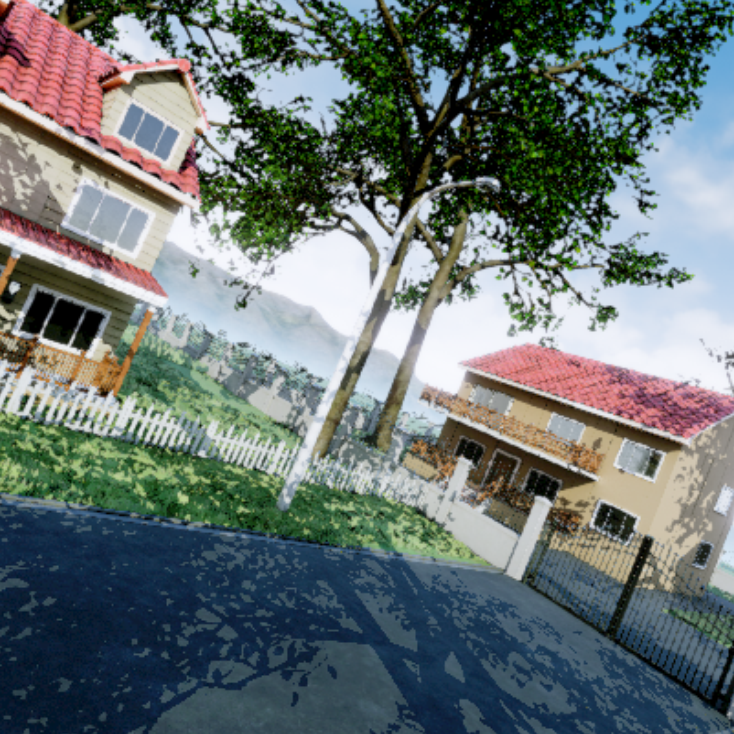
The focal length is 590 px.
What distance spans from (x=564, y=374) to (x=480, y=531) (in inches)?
616

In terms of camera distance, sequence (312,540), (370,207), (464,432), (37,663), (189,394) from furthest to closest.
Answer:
(464,432), (189,394), (370,207), (312,540), (37,663)

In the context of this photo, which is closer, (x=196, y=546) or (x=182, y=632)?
(x=182, y=632)

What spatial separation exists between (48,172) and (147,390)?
335 inches

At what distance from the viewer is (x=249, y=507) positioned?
1311 centimetres

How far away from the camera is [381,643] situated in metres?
9.44

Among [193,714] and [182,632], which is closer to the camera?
[193,714]

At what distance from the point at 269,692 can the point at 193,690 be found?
0.96 m

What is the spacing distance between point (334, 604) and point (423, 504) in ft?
36.6

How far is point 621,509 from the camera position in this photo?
25.9 meters

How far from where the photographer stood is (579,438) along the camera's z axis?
28.4m

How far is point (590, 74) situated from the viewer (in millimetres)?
10894

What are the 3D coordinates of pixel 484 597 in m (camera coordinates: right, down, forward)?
(2.89, 5.61, 14.26)

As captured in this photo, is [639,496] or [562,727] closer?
[562,727]

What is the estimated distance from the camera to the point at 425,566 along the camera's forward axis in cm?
1491

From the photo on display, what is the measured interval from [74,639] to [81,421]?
864cm

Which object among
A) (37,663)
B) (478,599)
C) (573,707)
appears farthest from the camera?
(478,599)

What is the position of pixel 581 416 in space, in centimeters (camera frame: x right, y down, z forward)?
(1069, 245, 2869)

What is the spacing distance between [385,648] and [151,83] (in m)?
14.8

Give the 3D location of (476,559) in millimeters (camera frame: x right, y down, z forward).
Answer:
(3460, 5979, 18214)

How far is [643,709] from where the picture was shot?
11.3 meters

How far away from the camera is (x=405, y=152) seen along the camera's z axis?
70.0ft

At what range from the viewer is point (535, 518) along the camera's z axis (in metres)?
17.6
